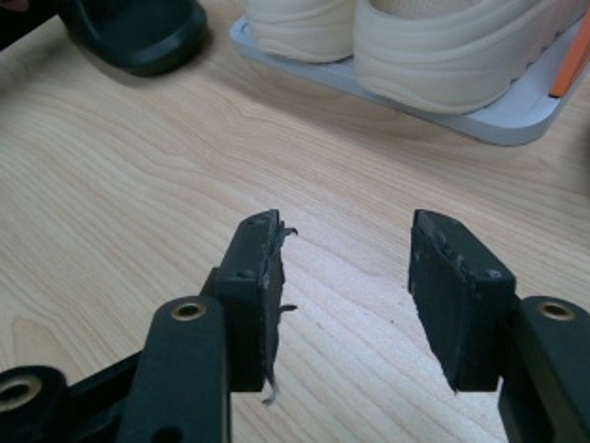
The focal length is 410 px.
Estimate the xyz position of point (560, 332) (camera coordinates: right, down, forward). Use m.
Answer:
(0.041, 0.017, 0.061)

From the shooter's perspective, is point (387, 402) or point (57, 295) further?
point (57, 295)

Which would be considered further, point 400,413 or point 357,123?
point 357,123

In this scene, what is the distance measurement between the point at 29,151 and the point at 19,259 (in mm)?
105

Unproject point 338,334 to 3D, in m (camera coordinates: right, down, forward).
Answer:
(0.019, 0.049, 0.176)

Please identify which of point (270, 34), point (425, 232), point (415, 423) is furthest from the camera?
point (270, 34)

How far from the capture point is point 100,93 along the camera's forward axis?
0.339 m

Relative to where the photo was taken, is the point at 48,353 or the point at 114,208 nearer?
the point at 48,353

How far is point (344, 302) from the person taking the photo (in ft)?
0.601

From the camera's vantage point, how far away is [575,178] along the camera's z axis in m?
0.187

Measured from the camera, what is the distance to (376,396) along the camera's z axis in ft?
0.518

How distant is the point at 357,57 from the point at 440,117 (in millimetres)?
56

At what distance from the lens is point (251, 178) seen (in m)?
0.242

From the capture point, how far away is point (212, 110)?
28.8cm

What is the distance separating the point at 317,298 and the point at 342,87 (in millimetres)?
145

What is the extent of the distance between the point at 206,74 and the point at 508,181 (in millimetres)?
230

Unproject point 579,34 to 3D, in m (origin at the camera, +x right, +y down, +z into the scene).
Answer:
(0.135, -0.089, 0.187)

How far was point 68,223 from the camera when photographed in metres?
0.259

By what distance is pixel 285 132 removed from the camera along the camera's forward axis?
0.256m

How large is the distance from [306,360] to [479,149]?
0.139 metres

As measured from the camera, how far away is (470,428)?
143mm

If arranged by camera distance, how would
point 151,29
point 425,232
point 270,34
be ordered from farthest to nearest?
1. point 151,29
2. point 270,34
3. point 425,232

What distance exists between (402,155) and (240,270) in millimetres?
168
